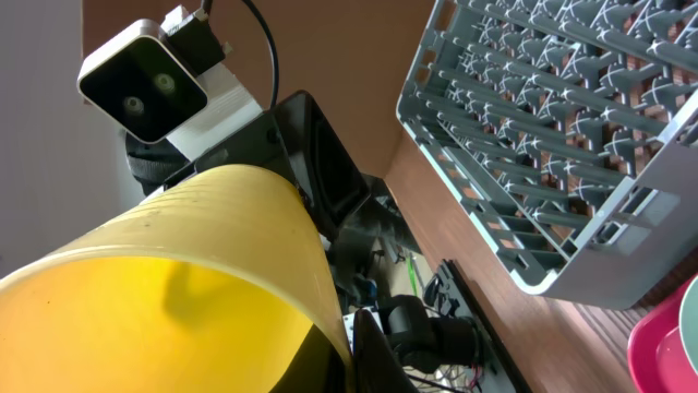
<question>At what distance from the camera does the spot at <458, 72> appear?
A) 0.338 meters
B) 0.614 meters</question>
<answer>B)</answer>
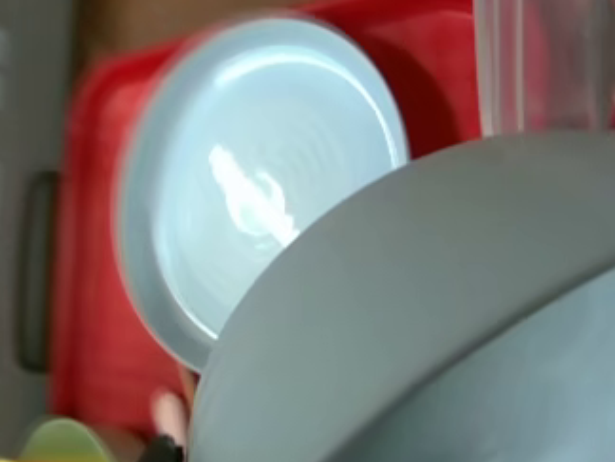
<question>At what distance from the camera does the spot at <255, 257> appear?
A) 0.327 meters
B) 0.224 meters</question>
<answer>A)</answer>
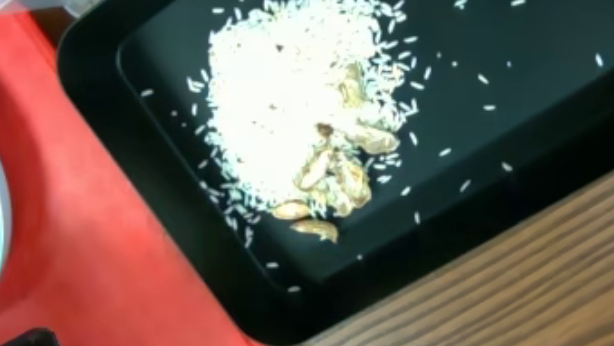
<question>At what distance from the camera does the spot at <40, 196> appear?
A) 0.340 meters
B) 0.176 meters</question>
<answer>A)</answer>
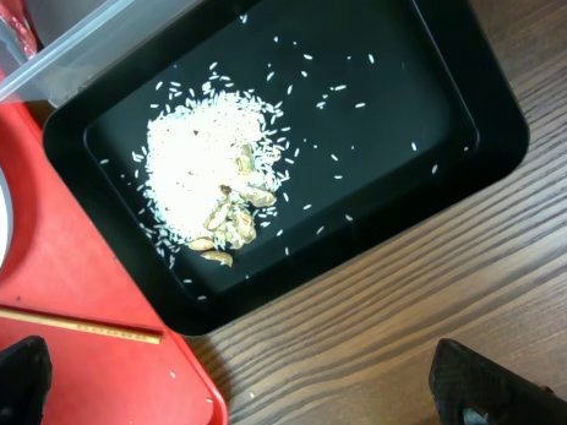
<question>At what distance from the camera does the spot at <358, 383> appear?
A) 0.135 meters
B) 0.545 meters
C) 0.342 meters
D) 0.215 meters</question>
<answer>C)</answer>
